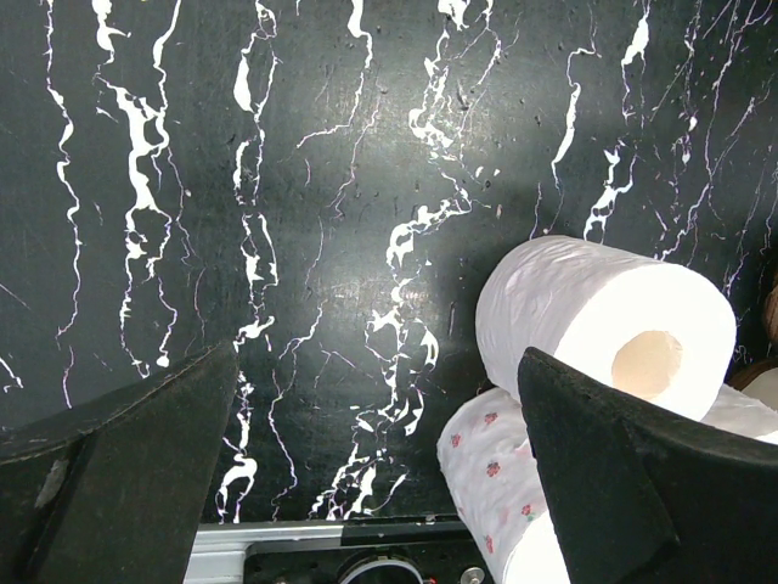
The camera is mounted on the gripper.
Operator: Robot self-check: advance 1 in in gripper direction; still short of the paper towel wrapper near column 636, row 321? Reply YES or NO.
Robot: YES
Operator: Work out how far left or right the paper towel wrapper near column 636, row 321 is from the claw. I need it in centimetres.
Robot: Roughly 12.5 cm to the right for the paper towel wrapper near column 636, row 321.
